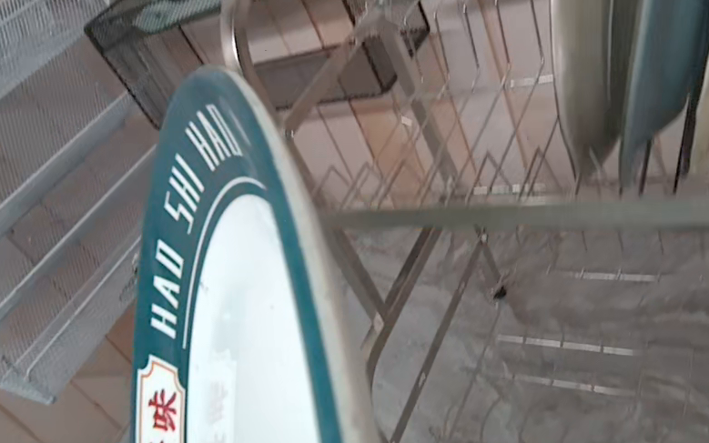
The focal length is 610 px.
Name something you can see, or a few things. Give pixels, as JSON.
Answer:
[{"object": "shiny steel wire dish rack", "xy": [595, 217]}]

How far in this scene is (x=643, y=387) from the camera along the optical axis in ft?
1.68

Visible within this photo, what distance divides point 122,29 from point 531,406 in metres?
0.54

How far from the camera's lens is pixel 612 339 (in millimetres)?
559

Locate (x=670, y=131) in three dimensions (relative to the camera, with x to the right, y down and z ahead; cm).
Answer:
(12.0, -3.2, 22.5)

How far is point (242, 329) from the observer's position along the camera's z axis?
18.2cm

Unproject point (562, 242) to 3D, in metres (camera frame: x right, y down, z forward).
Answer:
(0.234, 0.022, 0.676)

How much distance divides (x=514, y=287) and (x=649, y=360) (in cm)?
16.4

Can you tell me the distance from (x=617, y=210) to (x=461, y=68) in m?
0.48

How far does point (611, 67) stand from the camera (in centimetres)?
23.3

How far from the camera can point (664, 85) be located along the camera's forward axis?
0.656 ft

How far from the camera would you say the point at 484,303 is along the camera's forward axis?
2.177 ft

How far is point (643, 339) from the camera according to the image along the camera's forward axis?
1.785 ft

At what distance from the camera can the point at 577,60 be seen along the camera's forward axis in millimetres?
227
